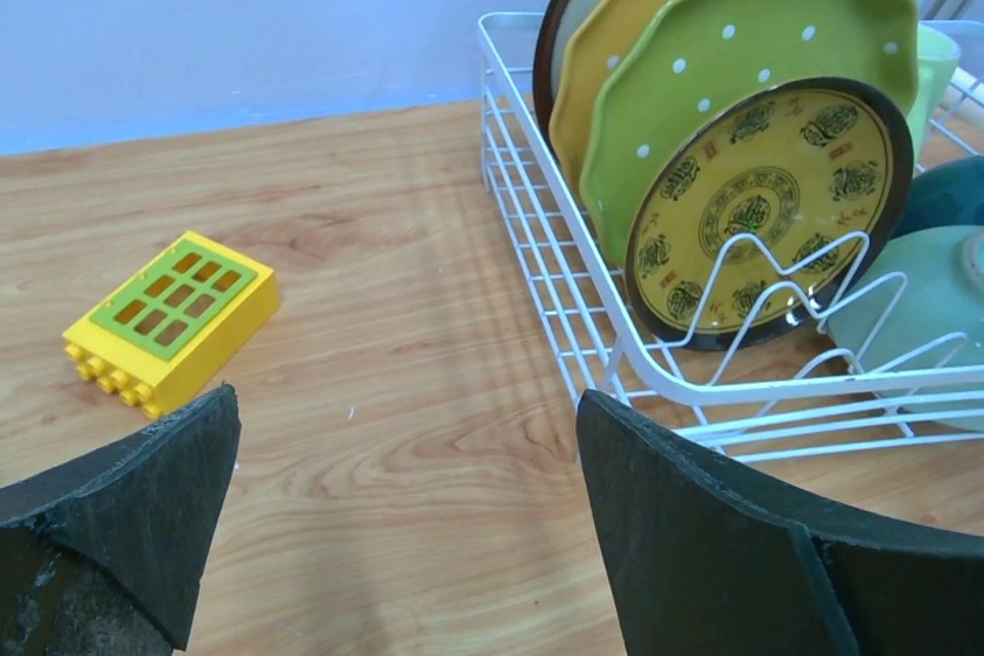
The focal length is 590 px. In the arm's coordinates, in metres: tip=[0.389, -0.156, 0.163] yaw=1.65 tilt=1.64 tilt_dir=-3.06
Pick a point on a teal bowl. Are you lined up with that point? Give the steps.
Teal bowl: at (946, 192)
Spot straight below the gripper: (395, 603)
Error right in the picture ≈ 0.335 m
Error up in the picture ≈ 0.225 m
Picture right, in the arm's axes = (cos(yaw), sin(yaw)) = (cos(1.65), sin(1.65)) = (-0.079, 0.997)
Picture up, in the arm's axes = (-sin(yaw), cos(yaw)) = (-0.997, -0.079)
Move = error right × picture right + error up × picture up = 0.335 × (-0.079, 0.997) + 0.225 × (-0.997, -0.079) = (-0.251, 0.316) m
Goal = tip + move = (0.389, -0.156) + (-0.251, 0.316) = (0.138, 0.160) m
Distance to move = √((-0.251)² + 0.316²) = 0.404 m
Lined up (within 0.02 m)? 0.404 ≥ 0.02, so no
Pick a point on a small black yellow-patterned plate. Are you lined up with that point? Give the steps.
Small black yellow-patterned plate: at (768, 205)
Spot straight below the gripper: (395, 603)
Error right in the picture ≈ 0.189 m
Error up in the picture ≈ 0.172 m
Picture right, in the arm's axes = (cos(yaw), sin(yaw)) = (cos(1.65), sin(1.65)) = (-0.079, 0.997)
Picture up, in the arm's axes = (-sin(yaw), cos(yaw)) = (-0.997, -0.079)
Move = error right × picture right + error up × picture up = 0.189 × (-0.079, 0.997) + 0.172 × (-0.997, -0.079) = (-0.186, 0.175) m
Goal = tip + move = (0.389, -0.156) + (-0.186, 0.175) = (0.203, 0.019) m
Distance to move = √((-0.186)² + 0.175²) = 0.255 m
Lined up (within 0.02 m)? 0.255 ≥ 0.02, so no
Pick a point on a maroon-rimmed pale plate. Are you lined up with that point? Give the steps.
Maroon-rimmed pale plate: at (550, 69)
Spot straight below the gripper: (395, 603)
Error right in the picture ≈ 0.087 m
Error up in the picture ≈ 0.286 m
Picture right, in the arm's axes = (cos(yaw), sin(yaw)) = (cos(1.65), sin(1.65)) = (-0.079, 0.997)
Picture up, in the arm's axes = (-sin(yaw), cos(yaw)) = (-0.997, -0.079)
Move = error right × picture right + error up × picture up = 0.087 × (-0.079, 0.997) + 0.286 × (-0.997, -0.079) = (-0.292, 0.064) m
Goal = tip + move = (0.389, -0.156) + (-0.292, 0.064) = (0.097, -0.092) m
Distance to move = √((-0.292)² + 0.064²) = 0.299 m
Lined up (within 0.02 m)? 0.299 ≥ 0.02, so no
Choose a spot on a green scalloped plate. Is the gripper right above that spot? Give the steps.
Green scalloped plate: at (727, 69)
Spot straight below the gripper: (395, 603)
Error right in the picture ≈ 0.172 m
Error up in the picture ≈ 0.236 m
Picture right, in the arm's axes = (cos(yaw), sin(yaw)) = (cos(1.65), sin(1.65)) = (-0.079, 0.997)
Picture up, in the arm's axes = (-sin(yaw), cos(yaw)) = (-0.997, -0.079)
Move = error right × picture right + error up × picture up = 0.172 × (-0.079, 0.997) + 0.236 × (-0.997, -0.079) = (-0.249, 0.153) m
Goal = tip + move = (0.389, -0.156) + (-0.249, 0.153) = (0.140, -0.003) m
Distance to move = √((-0.249)² + 0.153²) = 0.292 m
Lined up (within 0.02 m)? 0.292 ≥ 0.02, so no
